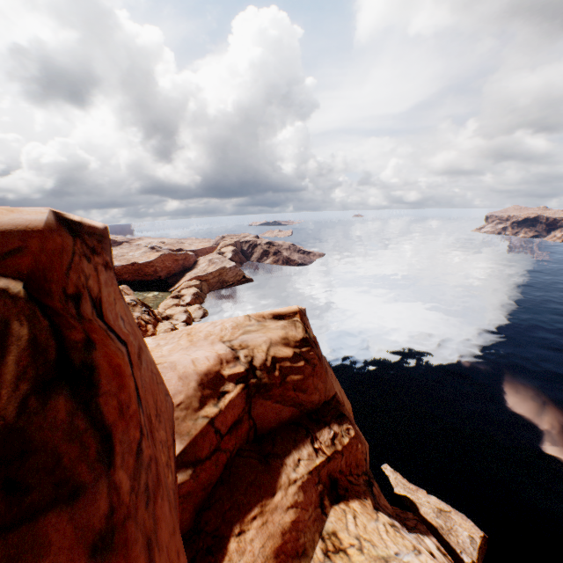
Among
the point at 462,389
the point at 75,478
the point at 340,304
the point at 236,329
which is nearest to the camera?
the point at 75,478

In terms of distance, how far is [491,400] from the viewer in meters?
39.1

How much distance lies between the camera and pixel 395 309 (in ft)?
232

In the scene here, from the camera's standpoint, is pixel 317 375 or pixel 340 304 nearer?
pixel 317 375

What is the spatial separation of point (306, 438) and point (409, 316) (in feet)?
192

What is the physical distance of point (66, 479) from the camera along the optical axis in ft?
7.72

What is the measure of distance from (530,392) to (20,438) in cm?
5548

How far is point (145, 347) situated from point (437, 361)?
52435 mm

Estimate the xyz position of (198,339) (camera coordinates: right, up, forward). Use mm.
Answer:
(-5431, -3822, 18391)

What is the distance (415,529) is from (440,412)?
25262mm

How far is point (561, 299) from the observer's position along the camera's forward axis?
236 feet

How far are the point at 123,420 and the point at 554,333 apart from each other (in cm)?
7715

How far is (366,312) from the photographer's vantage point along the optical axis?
69500 millimetres

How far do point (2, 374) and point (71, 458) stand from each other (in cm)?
95

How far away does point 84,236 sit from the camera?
4.95 meters

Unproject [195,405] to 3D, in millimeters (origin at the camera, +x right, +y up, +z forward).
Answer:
(-4075, -5872, 13375)

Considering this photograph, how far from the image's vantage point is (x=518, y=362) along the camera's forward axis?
155 ft

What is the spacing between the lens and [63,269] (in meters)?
3.92

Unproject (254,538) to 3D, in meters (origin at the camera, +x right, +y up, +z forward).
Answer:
(-1.05, -10.07, 11.02)

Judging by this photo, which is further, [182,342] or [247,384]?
[182,342]

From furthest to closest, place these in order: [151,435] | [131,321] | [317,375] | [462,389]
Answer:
[462,389], [317,375], [131,321], [151,435]

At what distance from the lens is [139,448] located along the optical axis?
12.0ft

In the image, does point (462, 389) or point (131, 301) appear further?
point (131, 301)
